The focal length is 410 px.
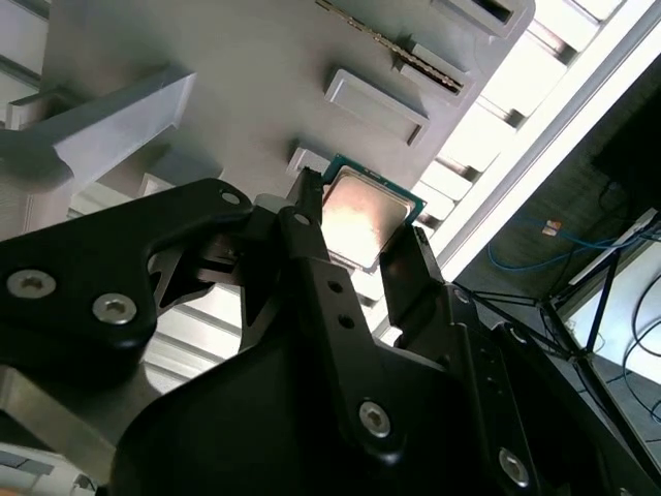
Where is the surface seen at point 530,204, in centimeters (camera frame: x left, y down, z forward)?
(-59.6, -12.4, 120.7)

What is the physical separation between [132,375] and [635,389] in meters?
1.983

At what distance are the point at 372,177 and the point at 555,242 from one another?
1.327 meters

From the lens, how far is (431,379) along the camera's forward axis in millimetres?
85

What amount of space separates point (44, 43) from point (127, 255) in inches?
8.65

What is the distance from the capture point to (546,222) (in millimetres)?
1237

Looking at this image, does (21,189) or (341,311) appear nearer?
(341,311)

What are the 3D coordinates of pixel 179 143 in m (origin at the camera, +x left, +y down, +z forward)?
(0.090, -0.061, 0.243)

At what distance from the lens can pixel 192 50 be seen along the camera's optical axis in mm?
216

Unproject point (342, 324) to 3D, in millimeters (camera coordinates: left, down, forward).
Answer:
(-3, 16, 83)

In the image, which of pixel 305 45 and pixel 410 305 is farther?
pixel 305 45

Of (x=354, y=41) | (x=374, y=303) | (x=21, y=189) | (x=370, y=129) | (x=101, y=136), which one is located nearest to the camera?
(x=21, y=189)

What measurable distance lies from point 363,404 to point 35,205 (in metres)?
0.104

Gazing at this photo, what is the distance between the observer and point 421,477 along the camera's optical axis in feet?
0.209

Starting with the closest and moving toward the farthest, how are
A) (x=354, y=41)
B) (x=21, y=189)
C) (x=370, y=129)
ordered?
(x=21, y=189) → (x=354, y=41) → (x=370, y=129)

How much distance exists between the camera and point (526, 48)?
0.710ft

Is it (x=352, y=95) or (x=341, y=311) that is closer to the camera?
(x=341, y=311)

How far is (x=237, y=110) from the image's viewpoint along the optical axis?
232 mm

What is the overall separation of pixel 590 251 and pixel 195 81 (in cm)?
134.6

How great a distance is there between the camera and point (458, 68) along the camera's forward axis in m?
0.217

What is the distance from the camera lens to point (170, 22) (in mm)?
210

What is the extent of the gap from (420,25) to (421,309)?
155 millimetres

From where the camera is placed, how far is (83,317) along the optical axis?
6.2cm
